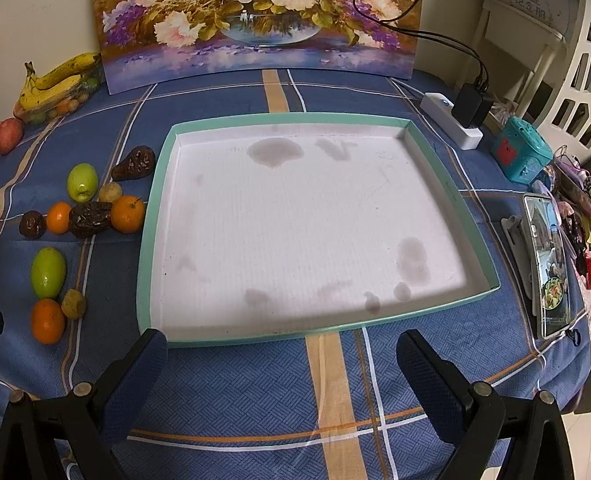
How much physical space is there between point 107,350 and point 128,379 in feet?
0.47

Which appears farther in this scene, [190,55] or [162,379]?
[190,55]

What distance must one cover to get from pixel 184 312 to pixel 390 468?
0.631 ft

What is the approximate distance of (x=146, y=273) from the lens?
0.18m

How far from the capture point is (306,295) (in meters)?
0.20

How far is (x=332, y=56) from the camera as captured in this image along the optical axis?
400 mm

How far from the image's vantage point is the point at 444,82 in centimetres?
49.5

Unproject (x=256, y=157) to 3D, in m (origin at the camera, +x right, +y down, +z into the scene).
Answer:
(-0.040, -0.087, 0.274)

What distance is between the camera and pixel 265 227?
22.9cm

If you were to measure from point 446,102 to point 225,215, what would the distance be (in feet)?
1.28

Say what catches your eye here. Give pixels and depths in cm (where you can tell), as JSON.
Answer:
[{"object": "flower painting", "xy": [257, 16]}, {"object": "teal tray", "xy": [289, 259], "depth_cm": 21.5}, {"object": "phone", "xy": [549, 266]}]

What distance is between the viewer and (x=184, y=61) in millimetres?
363

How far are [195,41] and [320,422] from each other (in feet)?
1.73

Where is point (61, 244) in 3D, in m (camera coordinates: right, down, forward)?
(-0.240, 0.001, 0.202)

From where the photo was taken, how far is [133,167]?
0.780 feet

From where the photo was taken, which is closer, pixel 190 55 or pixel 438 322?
pixel 438 322

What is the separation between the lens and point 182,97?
1.112 ft

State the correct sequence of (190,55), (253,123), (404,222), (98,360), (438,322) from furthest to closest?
(190,55), (253,123), (404,222), (438,322), (98,360)
